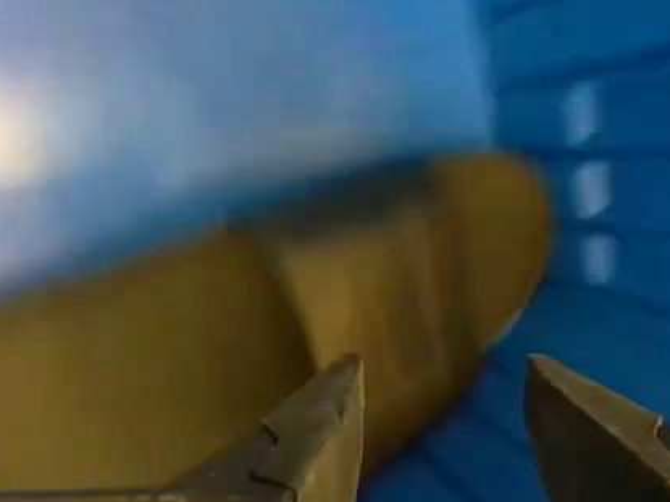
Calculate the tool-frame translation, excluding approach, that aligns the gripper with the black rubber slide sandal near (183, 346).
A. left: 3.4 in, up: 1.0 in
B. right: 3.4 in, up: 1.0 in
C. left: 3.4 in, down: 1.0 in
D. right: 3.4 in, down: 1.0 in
C

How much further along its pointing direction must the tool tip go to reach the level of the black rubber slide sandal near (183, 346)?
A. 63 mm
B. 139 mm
A

